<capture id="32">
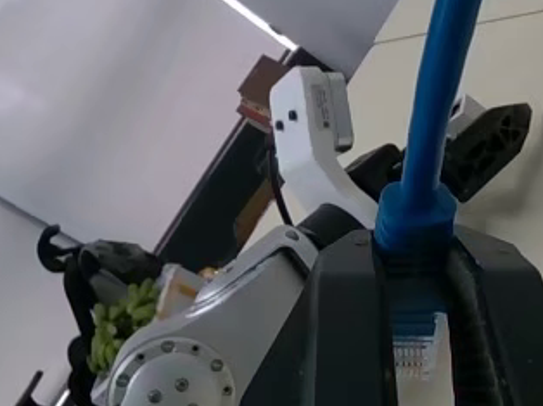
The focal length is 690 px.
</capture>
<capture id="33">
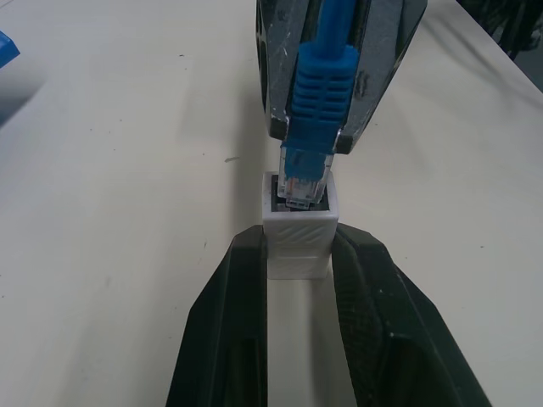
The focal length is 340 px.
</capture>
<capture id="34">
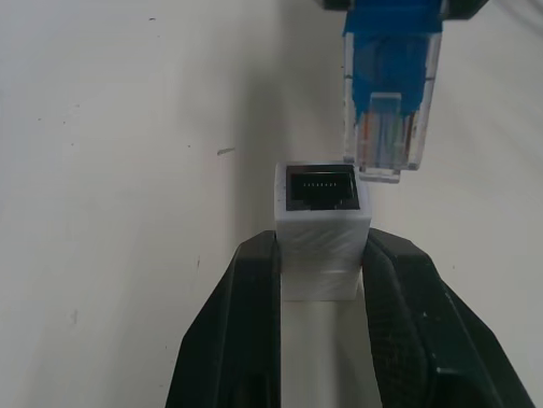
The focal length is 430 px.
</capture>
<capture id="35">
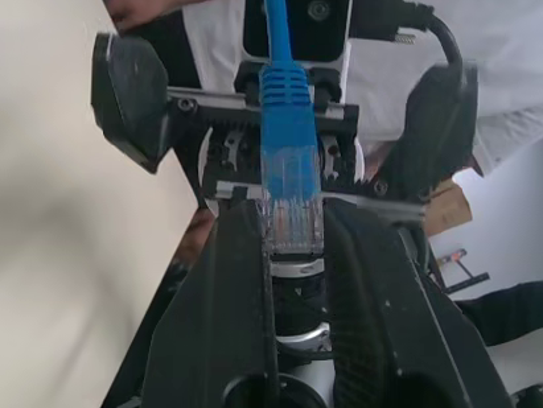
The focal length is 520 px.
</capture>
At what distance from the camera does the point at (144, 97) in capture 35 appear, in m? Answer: Roughly 0.166 meters.
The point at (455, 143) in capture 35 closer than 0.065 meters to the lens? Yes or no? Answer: No.
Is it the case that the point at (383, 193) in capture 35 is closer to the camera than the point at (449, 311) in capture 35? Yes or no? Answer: No.
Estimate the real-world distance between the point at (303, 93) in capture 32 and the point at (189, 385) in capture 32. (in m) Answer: Roughly 0.142 meters.
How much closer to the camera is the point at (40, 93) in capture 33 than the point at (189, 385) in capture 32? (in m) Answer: 0.087 meters.
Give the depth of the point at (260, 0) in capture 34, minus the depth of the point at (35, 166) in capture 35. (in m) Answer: -0.111 meters.
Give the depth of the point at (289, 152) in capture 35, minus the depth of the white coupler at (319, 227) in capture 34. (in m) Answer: 0.021 meters.
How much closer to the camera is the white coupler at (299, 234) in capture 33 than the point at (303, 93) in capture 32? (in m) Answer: 0.234 meters.
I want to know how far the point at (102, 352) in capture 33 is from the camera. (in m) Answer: Roughly 0.099 meters.
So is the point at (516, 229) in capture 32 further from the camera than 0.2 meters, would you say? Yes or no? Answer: Yes.
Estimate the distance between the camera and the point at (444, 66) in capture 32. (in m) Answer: Roughly 0.073 meters.
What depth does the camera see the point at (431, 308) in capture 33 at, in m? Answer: Roughly 0.065 meters.
